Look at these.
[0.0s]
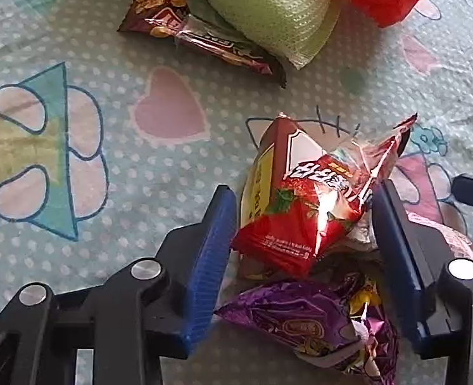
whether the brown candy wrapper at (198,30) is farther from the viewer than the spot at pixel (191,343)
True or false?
true

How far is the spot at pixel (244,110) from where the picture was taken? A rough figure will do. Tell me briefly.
Maybe 171 millimetres.

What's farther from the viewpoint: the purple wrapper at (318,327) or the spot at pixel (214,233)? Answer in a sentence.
The more distant is the purple wrapper at (318,327).

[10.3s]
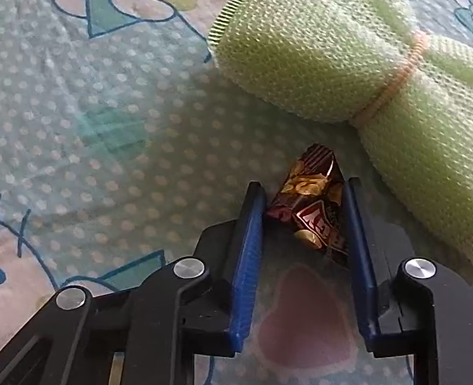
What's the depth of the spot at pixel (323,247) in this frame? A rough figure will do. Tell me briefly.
Estimated at 115 millimetres.

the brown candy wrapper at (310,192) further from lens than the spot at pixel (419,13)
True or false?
false

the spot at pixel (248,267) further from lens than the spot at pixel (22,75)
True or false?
false

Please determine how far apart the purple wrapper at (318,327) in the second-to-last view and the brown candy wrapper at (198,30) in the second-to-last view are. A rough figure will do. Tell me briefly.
Roughly 132 millimetres in a straight line.

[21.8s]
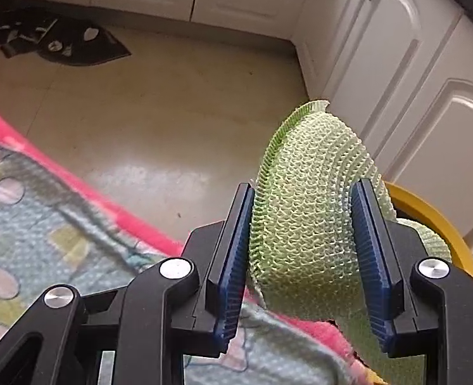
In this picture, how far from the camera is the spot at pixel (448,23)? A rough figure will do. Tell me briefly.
561 millimetres or so.

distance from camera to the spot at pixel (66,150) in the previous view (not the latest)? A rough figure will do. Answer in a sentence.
I'd say 124 millimetres.

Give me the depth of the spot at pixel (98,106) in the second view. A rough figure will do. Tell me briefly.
Roughly 130 millimetres.

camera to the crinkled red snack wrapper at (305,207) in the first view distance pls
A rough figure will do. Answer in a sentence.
It's about 116 millimetres away.

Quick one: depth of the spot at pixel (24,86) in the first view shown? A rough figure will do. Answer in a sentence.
The camera is 142 millimetres from the spot at pixel (24,86) in the first view shown.

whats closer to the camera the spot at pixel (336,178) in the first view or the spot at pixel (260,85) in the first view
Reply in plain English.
The spot at pixel (336,178) in the first view, by the look of it.

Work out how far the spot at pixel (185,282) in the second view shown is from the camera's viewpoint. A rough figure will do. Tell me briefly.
Approximately 82 millimetres.

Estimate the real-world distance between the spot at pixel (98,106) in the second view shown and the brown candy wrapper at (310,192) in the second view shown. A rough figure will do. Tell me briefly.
About 78 millimetres, straight-line.

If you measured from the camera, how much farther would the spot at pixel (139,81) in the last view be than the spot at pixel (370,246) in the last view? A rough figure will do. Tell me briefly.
Roughly 1178 millimetres farther from the camera.

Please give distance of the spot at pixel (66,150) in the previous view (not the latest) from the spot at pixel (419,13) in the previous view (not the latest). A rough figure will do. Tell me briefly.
Roughly 172 millimetres.

